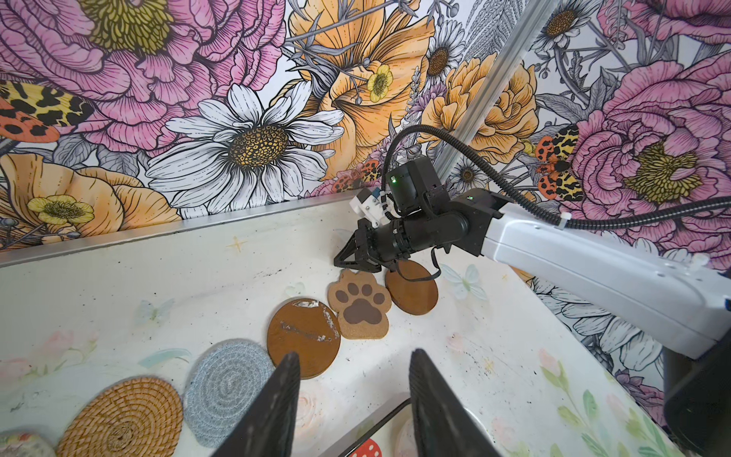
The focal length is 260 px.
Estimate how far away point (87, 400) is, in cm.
28.5
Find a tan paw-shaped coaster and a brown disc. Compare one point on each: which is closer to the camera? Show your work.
Tan paw-shaped coaster: at (359, 299), depth ≈ 45.8 cm
Brown disc: at (303, 326), depth ≈ 39.5 cm
Comparison: 39.5 < 45.8
Closer to the camera: brown disc
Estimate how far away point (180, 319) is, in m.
0.363
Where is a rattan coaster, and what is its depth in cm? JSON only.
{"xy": [130, 422], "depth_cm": 28.0}
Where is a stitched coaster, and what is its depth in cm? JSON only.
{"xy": [232, 373], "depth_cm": 33.4}
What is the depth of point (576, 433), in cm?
42.1
